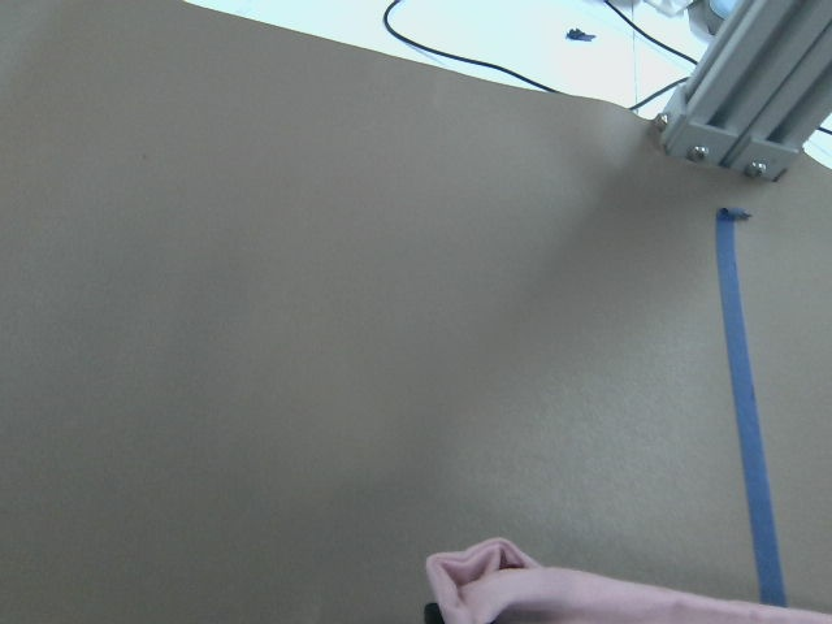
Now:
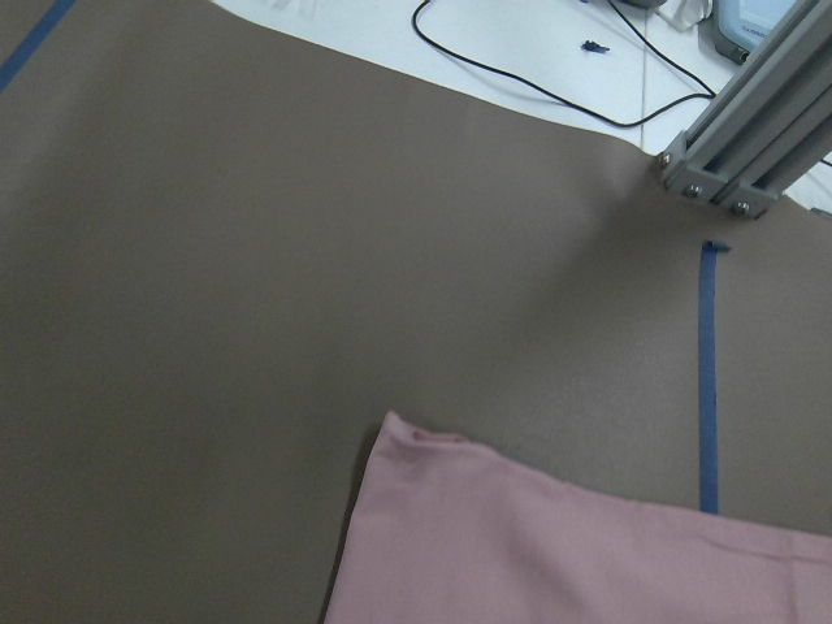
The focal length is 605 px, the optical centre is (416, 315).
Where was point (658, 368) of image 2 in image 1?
[677, 357]
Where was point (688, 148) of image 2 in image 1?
[688, 102]
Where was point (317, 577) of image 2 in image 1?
out of view
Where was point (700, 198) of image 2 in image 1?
[707, 160]
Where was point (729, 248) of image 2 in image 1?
[748, 216]
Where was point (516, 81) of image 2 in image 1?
[494, 70]
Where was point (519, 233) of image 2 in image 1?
[498, 211]
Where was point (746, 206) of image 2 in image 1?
[762, 166]
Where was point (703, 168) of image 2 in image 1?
[708, 122]
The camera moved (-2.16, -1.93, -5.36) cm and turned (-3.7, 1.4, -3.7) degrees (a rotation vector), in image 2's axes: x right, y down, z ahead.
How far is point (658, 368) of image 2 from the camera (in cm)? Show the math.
In image 1: (677, 357)
Lens distortion: small
Without the rotation = (677, 357) rotated by (3.7, -1.4, 3.7) degrees = (657, 334)
Disparity in y = 334 - 368 = -34 px
Pixels from centre = 334 - 315 = 19 px
Depth = (focal length * move down - pixels from centre * move ahead) / disparity = (605 * (-1.93) - 19 * (-5.36)) / (-34) = (-1167.65 - (-101.84)) / (-34) = -1065.81 / (-34) = 31.3 cm
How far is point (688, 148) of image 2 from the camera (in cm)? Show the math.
In image 1: (688, 102)
Lens distortion: small
Without the rotation = (688, 102) rotated by (3.7, -1.4, 3.7) degrees = (691, 78)
Disparity in y = 78 - 148 = -70 px
Pixels from centre = 78 - 315 = -237 px
Depth = (focal length * move down - pixels from centre * move ahead) / disparity = (605 * (-1.93) - (-237) * (-5.36)) / (-70) = (-1167.65 - 1270.32) / (-70) = -2437.97 / (-70) = 34.8 cm
